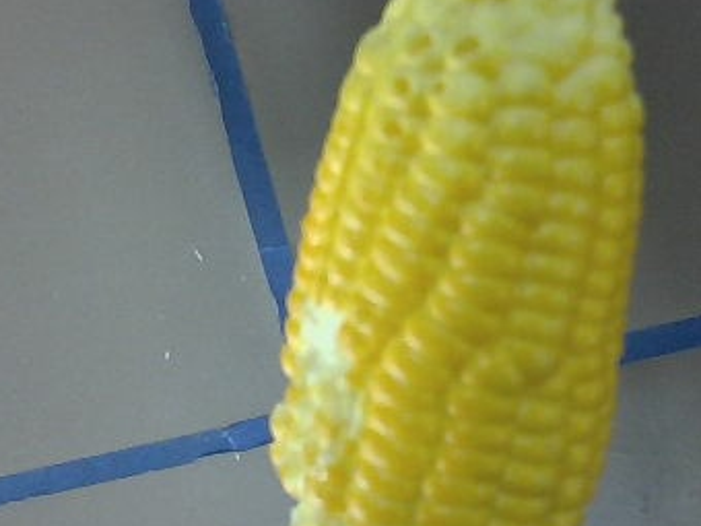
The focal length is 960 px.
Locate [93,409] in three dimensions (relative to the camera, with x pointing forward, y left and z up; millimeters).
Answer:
(321, 86, -49)

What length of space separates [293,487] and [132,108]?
7.58 inches

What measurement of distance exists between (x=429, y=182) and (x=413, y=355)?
0.071ft

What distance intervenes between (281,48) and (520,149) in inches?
7.45

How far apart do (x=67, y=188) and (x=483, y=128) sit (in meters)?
0.220

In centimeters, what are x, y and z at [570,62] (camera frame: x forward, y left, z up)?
(11.1, -2.6, 2.3)

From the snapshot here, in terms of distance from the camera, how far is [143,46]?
292 millimetres

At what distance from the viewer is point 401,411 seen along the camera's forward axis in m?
0.120

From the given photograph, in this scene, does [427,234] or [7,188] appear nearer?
[427,234]

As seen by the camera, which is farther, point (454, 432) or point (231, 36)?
point (231, 36)

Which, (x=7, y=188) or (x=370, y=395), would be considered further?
(x=7, y=188)

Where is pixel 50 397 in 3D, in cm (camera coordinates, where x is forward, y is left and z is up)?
(32.1, 10.0, -4.5)

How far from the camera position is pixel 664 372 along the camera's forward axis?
0.305 m

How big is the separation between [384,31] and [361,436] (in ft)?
0.170

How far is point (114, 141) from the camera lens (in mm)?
299

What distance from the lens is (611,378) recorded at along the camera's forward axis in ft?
0.402

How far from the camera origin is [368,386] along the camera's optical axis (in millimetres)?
122

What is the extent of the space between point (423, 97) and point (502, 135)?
0.011m

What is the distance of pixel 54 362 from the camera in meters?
0.318

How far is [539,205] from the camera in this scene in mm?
113

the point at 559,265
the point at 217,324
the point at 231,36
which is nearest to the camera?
the point at 559,265

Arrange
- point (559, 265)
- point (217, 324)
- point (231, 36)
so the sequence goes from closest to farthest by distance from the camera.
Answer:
point (559, 265)
point (231, 36)
point (217, 324)

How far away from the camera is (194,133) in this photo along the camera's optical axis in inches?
11.69
